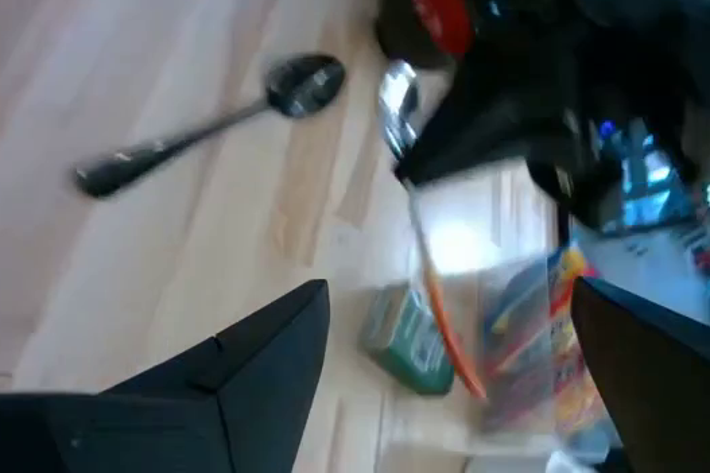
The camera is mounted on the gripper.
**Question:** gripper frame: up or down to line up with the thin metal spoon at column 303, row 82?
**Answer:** Up.

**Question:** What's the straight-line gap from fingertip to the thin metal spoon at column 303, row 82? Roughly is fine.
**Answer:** ~27 cm.

